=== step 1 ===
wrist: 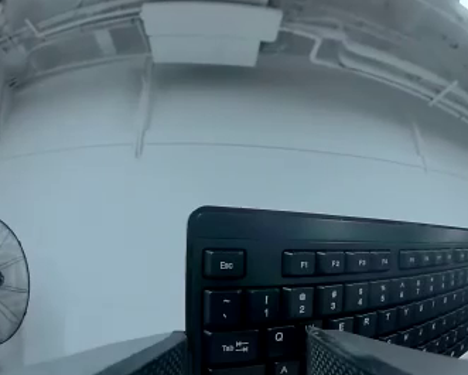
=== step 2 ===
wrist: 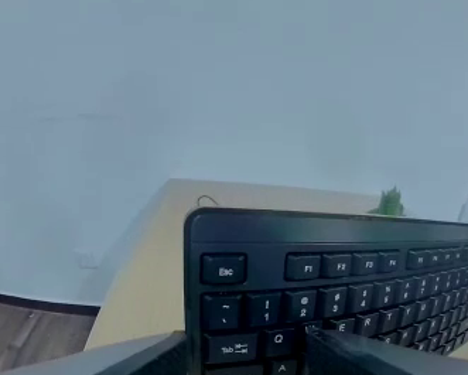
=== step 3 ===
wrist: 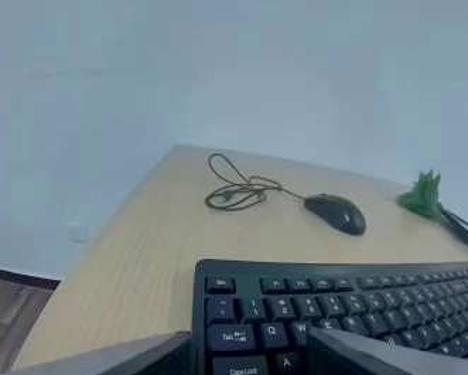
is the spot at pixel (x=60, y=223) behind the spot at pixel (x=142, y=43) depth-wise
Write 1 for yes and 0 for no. 1
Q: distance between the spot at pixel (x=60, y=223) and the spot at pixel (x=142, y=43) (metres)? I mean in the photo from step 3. About 0.69 meters apart.
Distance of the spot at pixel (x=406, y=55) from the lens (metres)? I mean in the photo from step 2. The camera is 0.73 meters from the spot at pixel (x=406, y=55).
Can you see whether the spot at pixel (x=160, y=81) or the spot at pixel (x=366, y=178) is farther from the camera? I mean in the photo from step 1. The spot at pixel (x=160, y=81) is farther.
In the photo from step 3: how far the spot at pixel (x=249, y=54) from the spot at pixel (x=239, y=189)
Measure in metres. Around 0.46 meters, point to point.
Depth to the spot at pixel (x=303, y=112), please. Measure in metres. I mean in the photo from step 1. Looks like 1.79 meters.
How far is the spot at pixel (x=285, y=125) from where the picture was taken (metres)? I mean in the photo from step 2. 0.75 meters or so.
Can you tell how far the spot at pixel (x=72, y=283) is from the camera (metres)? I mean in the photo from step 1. 1.11 meters, roughly.
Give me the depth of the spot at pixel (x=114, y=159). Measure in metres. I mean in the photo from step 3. Around 0.65 meters.
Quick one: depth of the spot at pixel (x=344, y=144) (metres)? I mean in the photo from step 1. About 1.69 meters.
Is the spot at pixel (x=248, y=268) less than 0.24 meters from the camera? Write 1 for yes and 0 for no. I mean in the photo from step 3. 1
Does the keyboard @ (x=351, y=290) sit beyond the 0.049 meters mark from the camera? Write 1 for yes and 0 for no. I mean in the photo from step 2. 1
